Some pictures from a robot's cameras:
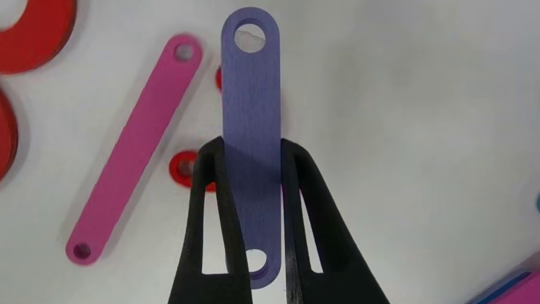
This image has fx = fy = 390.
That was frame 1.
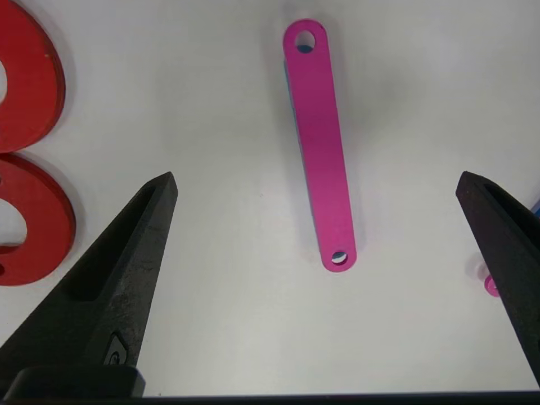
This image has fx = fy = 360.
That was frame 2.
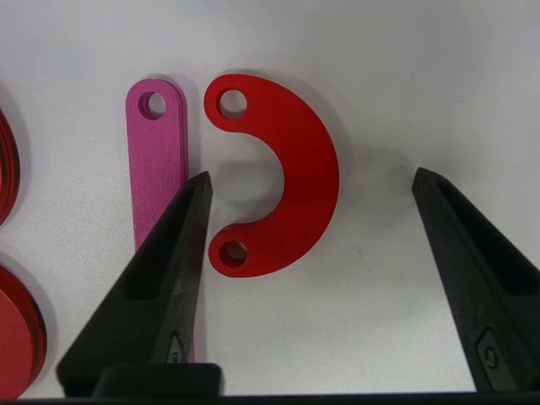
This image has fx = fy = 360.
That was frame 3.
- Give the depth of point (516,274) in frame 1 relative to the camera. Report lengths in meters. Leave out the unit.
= 0.244
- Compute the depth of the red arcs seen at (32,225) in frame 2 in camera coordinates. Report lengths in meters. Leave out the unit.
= 0.188
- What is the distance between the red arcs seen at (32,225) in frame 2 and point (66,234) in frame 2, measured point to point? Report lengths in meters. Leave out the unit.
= 0.016
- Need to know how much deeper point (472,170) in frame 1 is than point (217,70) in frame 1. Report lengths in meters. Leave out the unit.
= 0.034
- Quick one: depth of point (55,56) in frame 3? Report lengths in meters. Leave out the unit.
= 0.120
